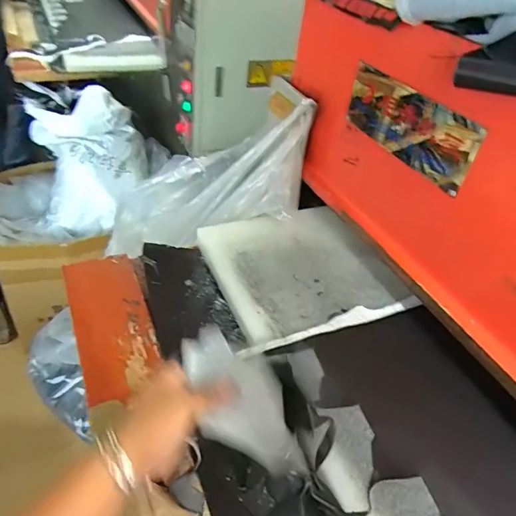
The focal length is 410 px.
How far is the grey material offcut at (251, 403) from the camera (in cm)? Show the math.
Opposite edges: (183, 339), (308, 474)
Physical size ≈ 17.1 cm
Size in the image = sqrt((308 - 183)^2 + (474 - 339)^2) = 184 px
Distance from the camera = focal length * physical size / size in the image = 410 * 17.1 / 184 = 38.1 cm
